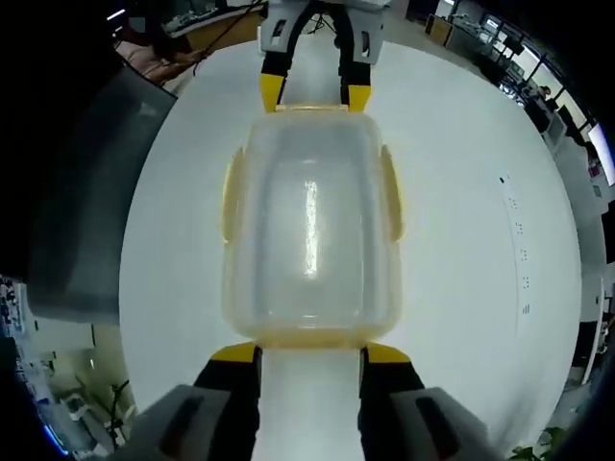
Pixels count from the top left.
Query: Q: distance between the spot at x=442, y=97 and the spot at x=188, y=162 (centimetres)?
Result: Roughly 45.6 centimetres
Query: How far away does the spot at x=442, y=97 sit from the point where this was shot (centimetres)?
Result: Roughly 24.6 centimetres
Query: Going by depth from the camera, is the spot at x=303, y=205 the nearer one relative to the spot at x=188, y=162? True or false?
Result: True
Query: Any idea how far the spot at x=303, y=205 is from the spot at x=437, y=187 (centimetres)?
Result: Roughly 16.5 centimetres
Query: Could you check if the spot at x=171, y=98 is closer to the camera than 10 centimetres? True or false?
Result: False
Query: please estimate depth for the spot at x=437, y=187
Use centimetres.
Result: Roughly 20.1 centimetres
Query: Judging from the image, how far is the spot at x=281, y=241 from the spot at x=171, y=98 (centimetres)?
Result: Roughly 41.4 centimetres
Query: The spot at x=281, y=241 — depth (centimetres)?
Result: Roughly 16.9 centimetres
